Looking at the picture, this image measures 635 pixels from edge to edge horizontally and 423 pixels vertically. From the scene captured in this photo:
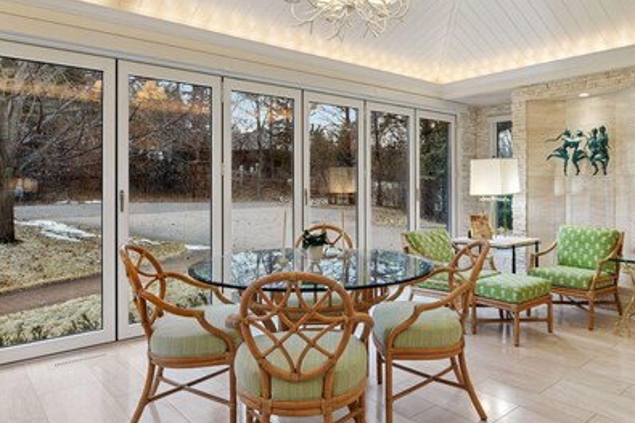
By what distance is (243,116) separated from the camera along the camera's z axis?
479cm

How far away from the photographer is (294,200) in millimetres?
5180

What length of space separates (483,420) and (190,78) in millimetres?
3632

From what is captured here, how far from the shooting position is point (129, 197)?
4181 millimetres

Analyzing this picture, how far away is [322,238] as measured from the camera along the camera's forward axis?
10.4 ft

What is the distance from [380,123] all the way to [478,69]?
1.43 m

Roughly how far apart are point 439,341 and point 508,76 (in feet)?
13.5

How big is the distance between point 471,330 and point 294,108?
2862mm

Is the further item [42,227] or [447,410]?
[42,227]

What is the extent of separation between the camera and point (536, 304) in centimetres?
399

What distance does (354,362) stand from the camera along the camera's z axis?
217 centimetres

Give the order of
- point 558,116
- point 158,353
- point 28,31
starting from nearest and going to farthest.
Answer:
point 158,353, point 28,31, point 558,116

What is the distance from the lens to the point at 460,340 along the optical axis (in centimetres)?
266

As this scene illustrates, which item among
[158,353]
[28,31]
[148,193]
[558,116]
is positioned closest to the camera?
[158,353]

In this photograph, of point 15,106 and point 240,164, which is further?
point 240,164

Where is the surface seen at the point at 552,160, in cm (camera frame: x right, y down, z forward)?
(292, -64, 568)

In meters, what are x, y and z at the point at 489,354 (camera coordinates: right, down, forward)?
(1.34, 1.11, 3.66)

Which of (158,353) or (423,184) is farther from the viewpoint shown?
(423,184)

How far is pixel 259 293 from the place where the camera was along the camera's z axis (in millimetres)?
2220

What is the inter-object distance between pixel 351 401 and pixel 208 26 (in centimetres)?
353

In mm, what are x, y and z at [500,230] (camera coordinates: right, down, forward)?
(2203, 228, 5565)

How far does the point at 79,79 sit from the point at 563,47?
479 centimetres

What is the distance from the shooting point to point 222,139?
4625 millimetres
